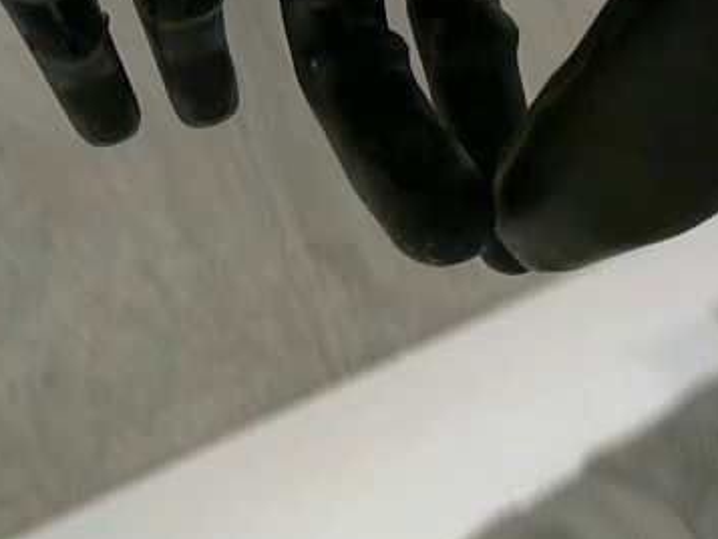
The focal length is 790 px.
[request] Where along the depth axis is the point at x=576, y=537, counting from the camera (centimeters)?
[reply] 27.0 cm
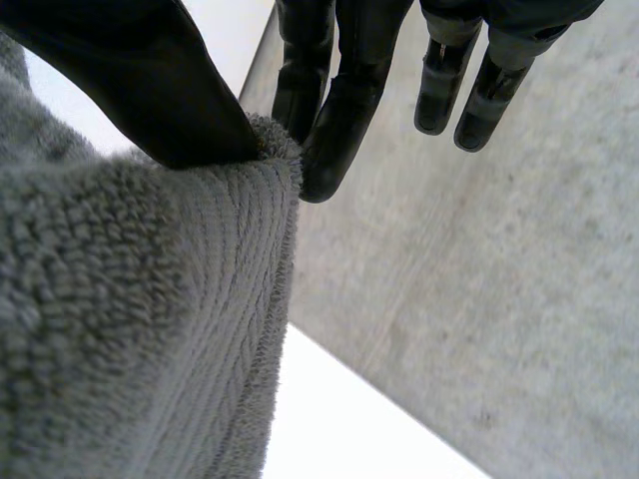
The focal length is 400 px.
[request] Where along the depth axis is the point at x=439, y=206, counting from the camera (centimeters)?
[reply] 67.3 cm
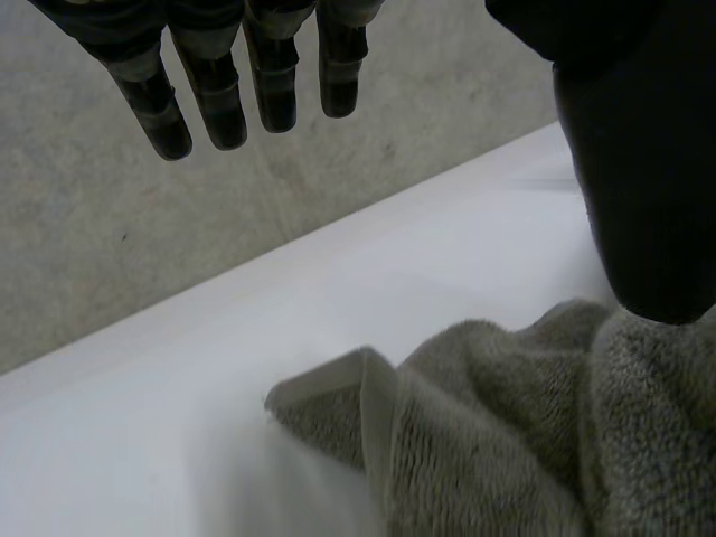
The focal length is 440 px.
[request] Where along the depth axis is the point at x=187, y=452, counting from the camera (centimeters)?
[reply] 27.8 cm
